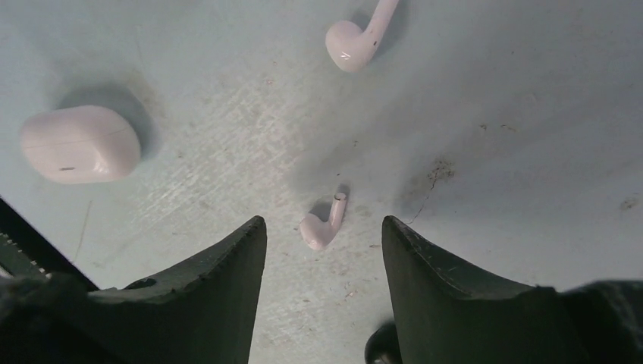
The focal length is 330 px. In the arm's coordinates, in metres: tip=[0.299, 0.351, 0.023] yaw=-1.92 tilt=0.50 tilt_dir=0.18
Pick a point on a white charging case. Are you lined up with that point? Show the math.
White charging case: at (79, 140)
Spot straight below the gripper: (329, 209)
Offset right in the image ≈ -0.117 m
Offset up in the image ≈ 0.034 m
Image right, in the arm's axes = (cos(yaw), sin(yaw)) = (cos(-1.92), sin(-1.92)) = (-0.342, -0.940)
Image up, in the arm's axes = (-sin(yaw), cos(yaw)) = (0.940, -0.342)
Move = offset right × image right + offset up × image up = -0.117 × (-0.342, -0.940) + 0.034 × (0.940, -0.342) = (0.072, 0.098) m
New position = tip + move = (0.299, 0.351) + (0.072, 0.098) = (0.371, 0.449) m
Length of the move = √(0.072² + 0.098²) = 0.122 m
Lined up (within 0.02 m)? 0.122 ≥ 0.02, so no
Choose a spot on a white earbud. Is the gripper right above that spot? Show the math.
White earbud: at (318, 231)
Spot straight below the gripper: (329, 209)
Offset right in the image ≈ -0.004 m
Offset up in the image ≈ -0.010 m
Image right, in the arm's axes = (cos(yaw), sin(yaw)) = (cos(-1.92), sin(-1.92)) = (-0.342, -0.940)
Image up, in the arm's axes = (-sin(yaw), cos(yaw)) = (0.940, -0.342)
Move = offset right × image right + offset up × image up = -0.004 × (-0.342, -0.940) + (-0.010) × (0.940, -0.342) = (-0.008, 0.007) m
New position = tip + move = (0.299, 0.351) + (-0.008, 0.007) = (0.291, 0.358) m
Length of the move = √((-0.008)² + 0.007²) = 0.011 m
Lined up (within 0.02 m)? 0.011 < 0.02, so yes
